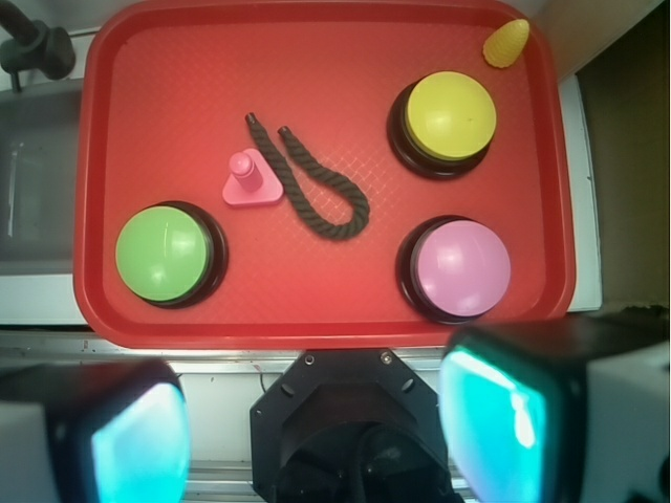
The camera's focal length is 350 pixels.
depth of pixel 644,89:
242mm
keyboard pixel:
keyboard not visible
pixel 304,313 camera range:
288mm
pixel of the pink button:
462,267
